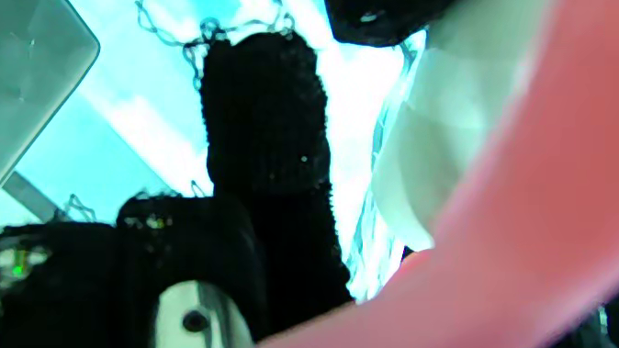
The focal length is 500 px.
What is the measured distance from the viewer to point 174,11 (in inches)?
23.56

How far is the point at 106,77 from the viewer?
51.0cm

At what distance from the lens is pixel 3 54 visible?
0.41 m

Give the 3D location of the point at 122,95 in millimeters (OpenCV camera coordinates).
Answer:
(-208, -87, 527)

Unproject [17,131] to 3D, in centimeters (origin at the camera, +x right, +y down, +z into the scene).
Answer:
(-27.0, -3.8, 42.3)

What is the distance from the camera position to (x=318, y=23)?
882 mm

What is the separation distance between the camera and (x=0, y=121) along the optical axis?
1.344 ft

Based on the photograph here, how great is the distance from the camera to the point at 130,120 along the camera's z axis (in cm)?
53.6

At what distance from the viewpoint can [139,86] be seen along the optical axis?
0.55 m

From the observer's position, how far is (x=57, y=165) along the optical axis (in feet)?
1.51

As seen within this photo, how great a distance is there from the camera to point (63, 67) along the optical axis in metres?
0.46
